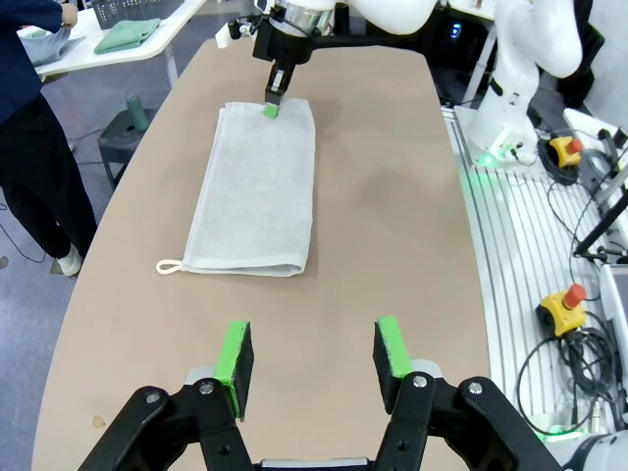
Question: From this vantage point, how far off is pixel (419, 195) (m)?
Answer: 0.565 metres

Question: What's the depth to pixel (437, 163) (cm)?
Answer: 60.9 centimetres

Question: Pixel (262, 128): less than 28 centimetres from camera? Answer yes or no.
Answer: no

